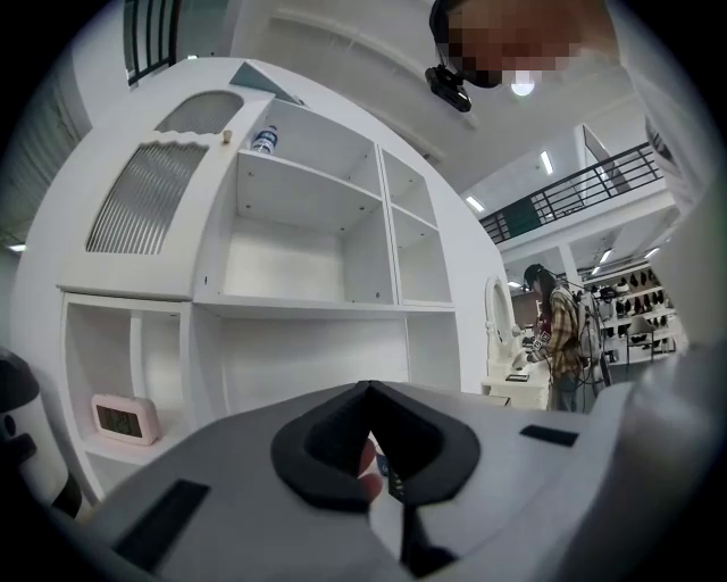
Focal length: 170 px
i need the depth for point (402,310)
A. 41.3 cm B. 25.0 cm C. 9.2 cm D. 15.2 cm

A.

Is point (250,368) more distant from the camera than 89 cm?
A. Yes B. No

B.

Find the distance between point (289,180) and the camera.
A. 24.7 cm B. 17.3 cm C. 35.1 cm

C.

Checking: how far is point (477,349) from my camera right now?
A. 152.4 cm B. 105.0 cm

B.

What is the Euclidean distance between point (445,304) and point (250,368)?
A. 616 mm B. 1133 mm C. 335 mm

A.

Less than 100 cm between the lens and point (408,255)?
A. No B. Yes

B.

